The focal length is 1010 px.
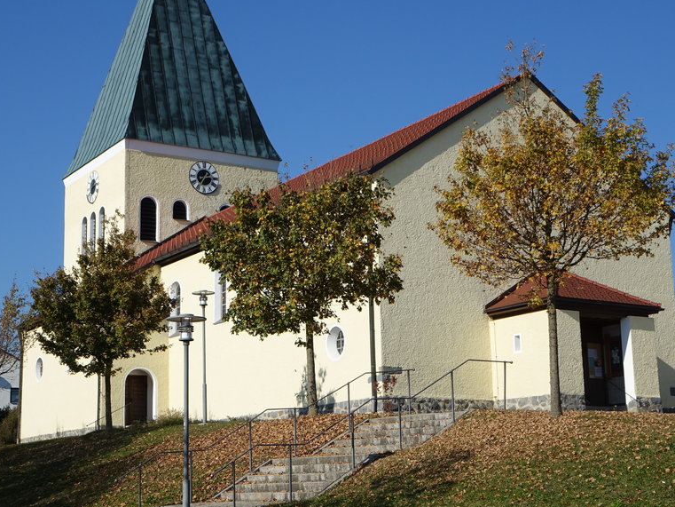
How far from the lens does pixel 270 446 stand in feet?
65.8

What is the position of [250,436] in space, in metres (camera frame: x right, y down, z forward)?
(-1.67, 3.52, 19.42)

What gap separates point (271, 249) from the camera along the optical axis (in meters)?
22.7

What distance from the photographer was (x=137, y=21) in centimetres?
4401

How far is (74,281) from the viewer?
2999cm

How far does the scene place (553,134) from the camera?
19.5 m

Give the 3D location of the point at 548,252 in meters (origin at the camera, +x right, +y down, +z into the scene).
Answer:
(3.95, -0.02, 19.19)

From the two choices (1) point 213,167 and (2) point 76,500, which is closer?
(2) point 76,500

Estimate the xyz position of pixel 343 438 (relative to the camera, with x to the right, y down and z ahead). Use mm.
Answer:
(120, 3666, 20139)

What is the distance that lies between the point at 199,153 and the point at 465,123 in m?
16.5

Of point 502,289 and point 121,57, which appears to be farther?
point 121,57

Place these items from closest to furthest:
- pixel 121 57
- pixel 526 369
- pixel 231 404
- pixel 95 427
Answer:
pixel 526 369 < pixel 231 404 < pixel 95 427 < pixel 121 57

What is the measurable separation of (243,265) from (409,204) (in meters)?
5.82

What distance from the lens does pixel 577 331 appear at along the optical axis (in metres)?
25.1

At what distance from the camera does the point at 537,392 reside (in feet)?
81.0

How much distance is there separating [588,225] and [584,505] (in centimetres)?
732

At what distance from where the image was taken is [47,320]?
28.9m

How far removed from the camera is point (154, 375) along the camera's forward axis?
1378 inches

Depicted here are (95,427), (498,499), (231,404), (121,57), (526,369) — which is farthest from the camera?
(121,57)

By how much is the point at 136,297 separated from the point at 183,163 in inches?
519

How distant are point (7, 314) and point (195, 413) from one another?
739 inches

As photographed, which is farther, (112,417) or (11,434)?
(11,434)

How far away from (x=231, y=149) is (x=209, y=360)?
13.4 metres
